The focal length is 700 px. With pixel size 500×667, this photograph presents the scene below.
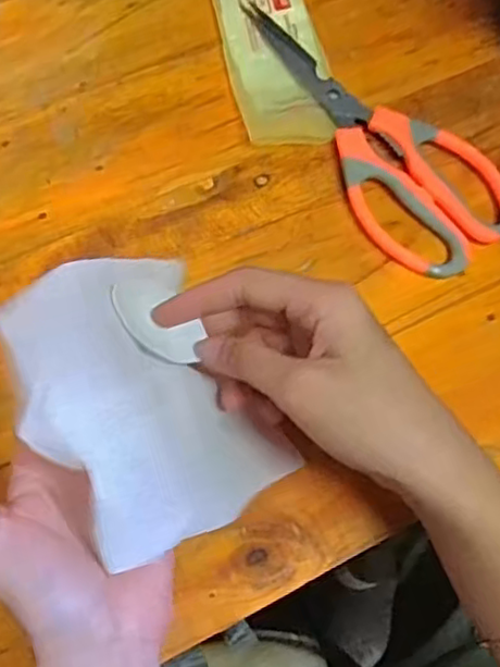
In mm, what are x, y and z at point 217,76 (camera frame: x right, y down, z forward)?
(-20, -153, 426)

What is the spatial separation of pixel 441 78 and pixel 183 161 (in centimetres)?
16.7

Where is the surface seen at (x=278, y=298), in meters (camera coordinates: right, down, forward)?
(0.012, -0.014, 0.298)

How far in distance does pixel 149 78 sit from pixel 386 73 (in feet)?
0.471

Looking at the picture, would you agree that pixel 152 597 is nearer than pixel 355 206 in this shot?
Yes

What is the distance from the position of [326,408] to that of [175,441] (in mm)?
65

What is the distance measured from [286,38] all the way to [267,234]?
5.23 inches

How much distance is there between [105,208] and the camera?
0.388 meters

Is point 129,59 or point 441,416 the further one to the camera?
point 129,59

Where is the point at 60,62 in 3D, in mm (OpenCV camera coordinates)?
(-114, -162, 423)

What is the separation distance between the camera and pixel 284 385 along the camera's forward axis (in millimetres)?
275

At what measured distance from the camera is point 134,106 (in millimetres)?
418

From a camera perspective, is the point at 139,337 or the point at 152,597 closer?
the point at 152,597

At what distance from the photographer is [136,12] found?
1.455 feet

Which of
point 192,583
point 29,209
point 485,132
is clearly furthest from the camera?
point 485,132

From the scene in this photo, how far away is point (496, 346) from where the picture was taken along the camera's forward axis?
1.238 ft

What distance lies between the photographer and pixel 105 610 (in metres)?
0.252

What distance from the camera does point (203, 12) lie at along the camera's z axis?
0.442 meters

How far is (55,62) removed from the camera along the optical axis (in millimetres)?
422

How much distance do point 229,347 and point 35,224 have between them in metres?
0.152

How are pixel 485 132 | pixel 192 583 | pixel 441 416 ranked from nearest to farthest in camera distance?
pixel 441 416 < pixel 192 583 < pixel 485 132

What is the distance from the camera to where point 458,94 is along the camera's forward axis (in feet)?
1.437

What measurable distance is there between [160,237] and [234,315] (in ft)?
0.285
